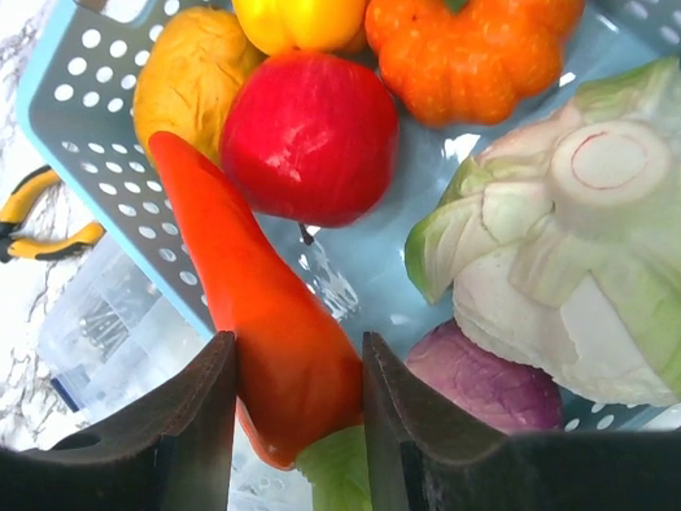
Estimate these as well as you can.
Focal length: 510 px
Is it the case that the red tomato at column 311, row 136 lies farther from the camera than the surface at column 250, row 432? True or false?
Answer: true
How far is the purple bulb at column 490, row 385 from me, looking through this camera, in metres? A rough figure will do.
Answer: around 0.20 metres
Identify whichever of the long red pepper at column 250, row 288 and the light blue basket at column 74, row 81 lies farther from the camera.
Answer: the light blue basket
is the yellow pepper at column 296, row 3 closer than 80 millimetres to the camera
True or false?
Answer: false
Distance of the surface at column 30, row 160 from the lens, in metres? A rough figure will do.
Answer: around 0.35 metres
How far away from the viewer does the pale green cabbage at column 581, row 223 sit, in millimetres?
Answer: around 153 millimetres
